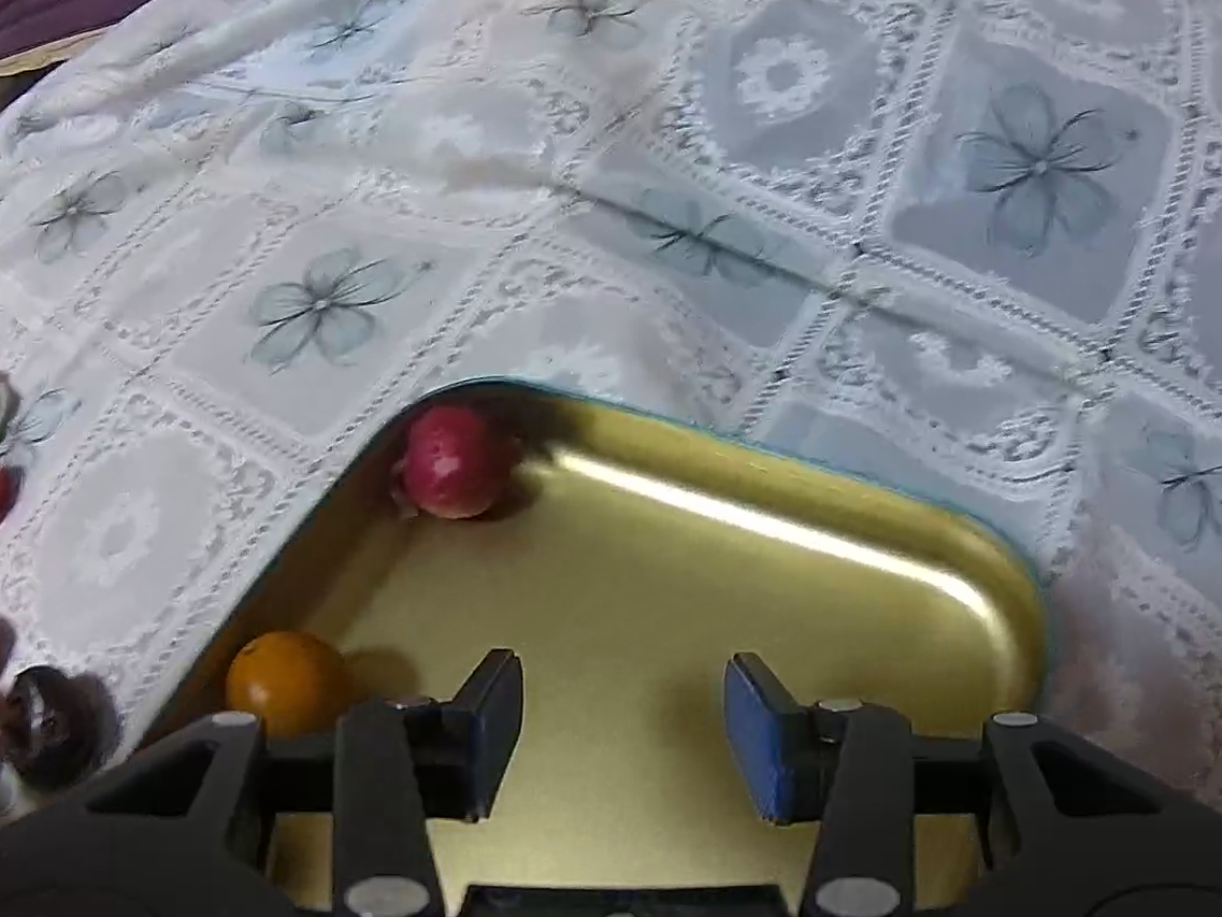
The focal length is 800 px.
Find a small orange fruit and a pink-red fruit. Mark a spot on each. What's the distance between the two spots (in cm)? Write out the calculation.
Small orange fruit: pixel (286, 683), depth: about 20.0 cm
Pink-red fruit: pixel (455, 475), depth: about 24.2 cm
Difference in the image plane: about 6.9 cm
Depth difference = 24.2 - 20.0 = 4.2 cm
Straight-line distance = sqrt(difference in the image plane^2 + depth difference^2) = sqrt(6.9^2 + 4.2^2) = 8.1 cm
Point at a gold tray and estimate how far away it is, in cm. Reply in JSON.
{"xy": [716, 586], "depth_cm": 23.7}
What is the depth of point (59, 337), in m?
0.359
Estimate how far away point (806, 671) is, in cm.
21.8
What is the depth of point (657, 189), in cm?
33.9
